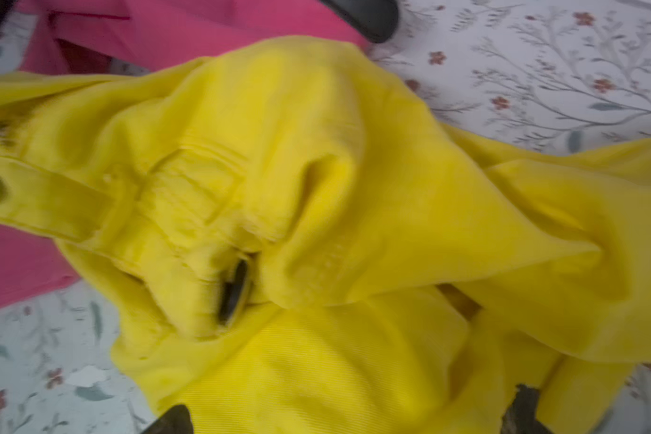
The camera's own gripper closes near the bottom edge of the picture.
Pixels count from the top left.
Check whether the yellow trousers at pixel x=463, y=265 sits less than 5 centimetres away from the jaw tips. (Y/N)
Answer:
N.
